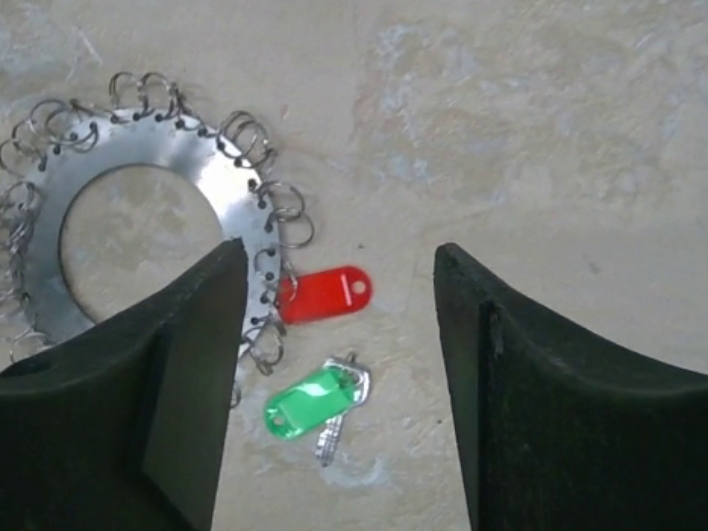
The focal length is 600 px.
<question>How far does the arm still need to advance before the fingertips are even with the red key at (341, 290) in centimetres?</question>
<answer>6.0 cm in the pointing direction.</answer>
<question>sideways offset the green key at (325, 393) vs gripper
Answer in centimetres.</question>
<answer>About 0.8 cm left, I think.</answer>
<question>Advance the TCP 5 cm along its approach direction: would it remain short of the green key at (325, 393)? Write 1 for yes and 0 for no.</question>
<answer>0</answer>
